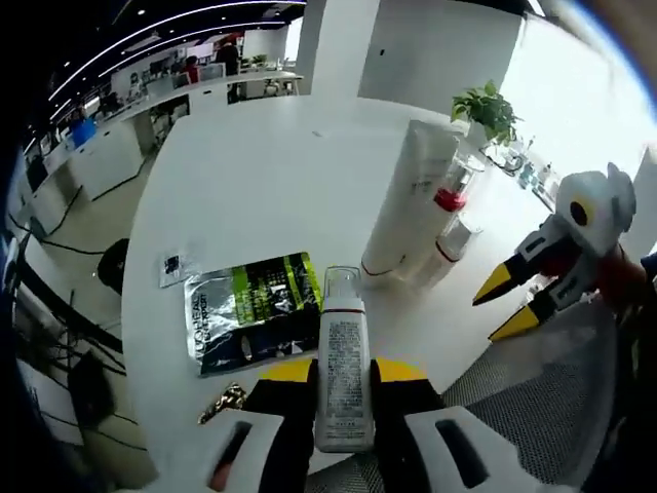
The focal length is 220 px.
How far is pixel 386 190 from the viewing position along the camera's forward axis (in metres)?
0.383

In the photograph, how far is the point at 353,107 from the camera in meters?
0.770

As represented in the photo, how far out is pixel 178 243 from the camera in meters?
0.245

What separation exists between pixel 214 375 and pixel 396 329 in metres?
0.199

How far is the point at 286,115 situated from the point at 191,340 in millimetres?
706

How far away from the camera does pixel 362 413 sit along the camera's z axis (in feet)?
0.254

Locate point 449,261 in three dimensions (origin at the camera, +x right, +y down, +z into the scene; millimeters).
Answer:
(107, 2, 190)

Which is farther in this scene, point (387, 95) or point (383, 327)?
point (387, 95)

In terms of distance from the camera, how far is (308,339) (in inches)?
8.02

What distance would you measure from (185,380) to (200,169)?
0.393m

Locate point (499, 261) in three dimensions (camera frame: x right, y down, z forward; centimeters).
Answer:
(30.1, 0.4, 32.4)

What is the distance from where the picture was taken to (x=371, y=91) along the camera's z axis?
2547 millimetres

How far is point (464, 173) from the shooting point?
0.151 meters

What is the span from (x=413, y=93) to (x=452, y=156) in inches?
118.49

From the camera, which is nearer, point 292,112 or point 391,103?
point 292,112

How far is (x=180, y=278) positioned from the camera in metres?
0.216

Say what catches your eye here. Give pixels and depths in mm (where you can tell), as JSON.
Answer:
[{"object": "tall white tube", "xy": [412, 200], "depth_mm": 150}, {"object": "potted plant", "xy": [485, 108], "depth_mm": 664}, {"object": "gold wrapper", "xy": [221, 403], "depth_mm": 148}, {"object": "red band", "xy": [453, 195]}, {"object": "grey mesh chair", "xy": [534, 401]}, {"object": "small clear-capped bottle", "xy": [453, 244]}]

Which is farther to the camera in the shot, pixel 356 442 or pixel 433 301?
pixel 433 301
